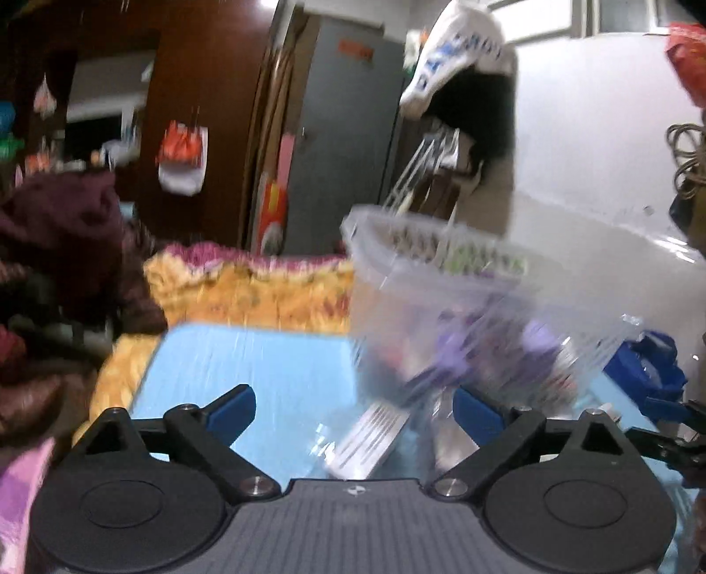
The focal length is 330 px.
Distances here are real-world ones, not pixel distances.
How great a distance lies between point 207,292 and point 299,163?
1801mm

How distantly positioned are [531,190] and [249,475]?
1.273 m

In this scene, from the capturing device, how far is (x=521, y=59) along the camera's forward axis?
3.105 ft

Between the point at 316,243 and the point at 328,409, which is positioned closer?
the point at 328,409

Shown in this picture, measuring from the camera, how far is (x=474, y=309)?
187mm

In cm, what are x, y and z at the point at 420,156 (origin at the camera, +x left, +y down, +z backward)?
(-38.2, -88.6, -168.2)

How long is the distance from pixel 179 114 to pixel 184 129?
0.131 m

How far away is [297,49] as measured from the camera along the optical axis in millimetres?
1993

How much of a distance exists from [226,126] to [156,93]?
1.971 feet

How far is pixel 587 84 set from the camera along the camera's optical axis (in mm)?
678

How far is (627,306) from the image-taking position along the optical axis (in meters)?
0.649

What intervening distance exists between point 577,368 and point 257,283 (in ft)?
2.964

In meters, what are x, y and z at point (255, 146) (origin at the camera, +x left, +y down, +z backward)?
(0.698, -1.204, -2.081)

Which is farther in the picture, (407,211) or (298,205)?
(298,205)

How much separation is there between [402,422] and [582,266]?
36.54 inches

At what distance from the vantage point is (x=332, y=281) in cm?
105.6

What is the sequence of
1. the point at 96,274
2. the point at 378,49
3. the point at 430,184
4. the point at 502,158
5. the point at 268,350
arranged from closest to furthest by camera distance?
the point at 268,350
the point at 96,274
the point at 502,158
the point at 430,184
the point at 378,49

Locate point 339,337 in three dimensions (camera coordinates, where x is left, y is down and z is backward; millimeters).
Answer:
(13, 25, -341)

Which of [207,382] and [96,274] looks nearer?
[207,382]

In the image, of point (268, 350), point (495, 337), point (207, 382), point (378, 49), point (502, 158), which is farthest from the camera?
point (378, 49)

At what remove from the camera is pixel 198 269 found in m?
0.981

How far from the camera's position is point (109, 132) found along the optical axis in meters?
1.728

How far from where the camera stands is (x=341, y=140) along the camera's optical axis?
7.585ft
